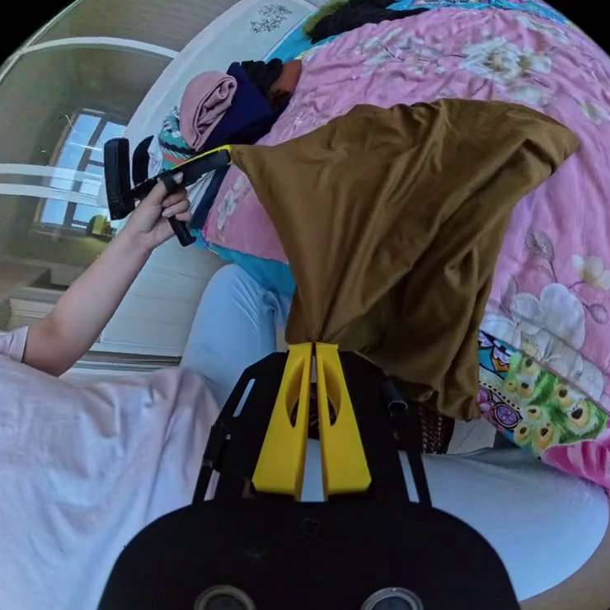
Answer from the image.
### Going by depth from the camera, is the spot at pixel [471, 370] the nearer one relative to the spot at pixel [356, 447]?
Nope

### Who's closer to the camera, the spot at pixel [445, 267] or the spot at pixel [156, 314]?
spot at pixel [445, 267]

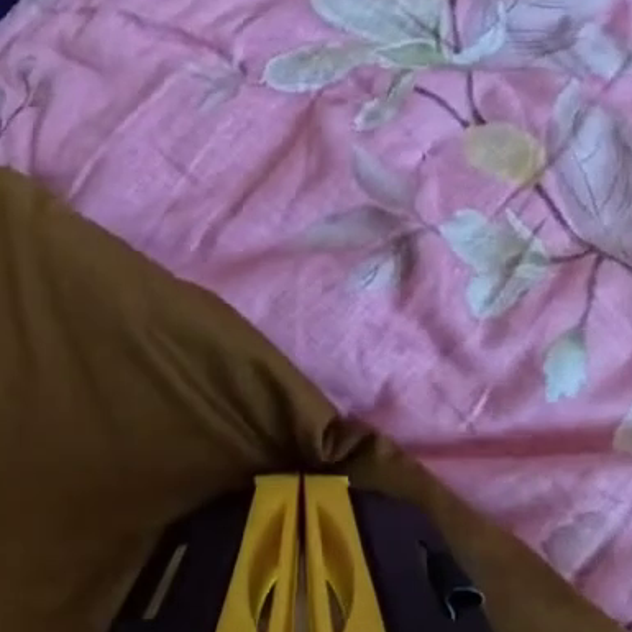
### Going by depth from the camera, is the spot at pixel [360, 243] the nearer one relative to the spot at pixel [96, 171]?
Yep

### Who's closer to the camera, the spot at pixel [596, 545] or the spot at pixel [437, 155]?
spot at pixel [596, 545]

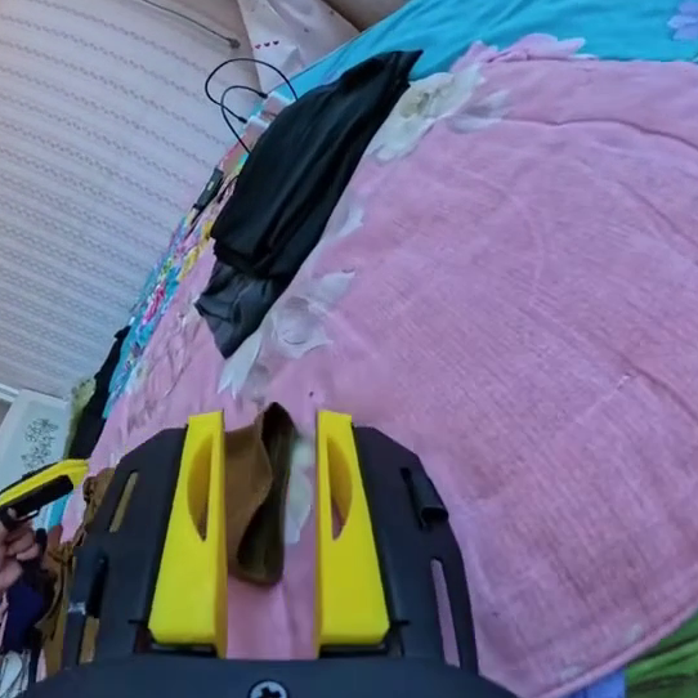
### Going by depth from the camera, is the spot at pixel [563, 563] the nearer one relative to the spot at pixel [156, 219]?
Yep

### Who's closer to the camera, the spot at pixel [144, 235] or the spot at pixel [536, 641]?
spot at pixel [536, 641]

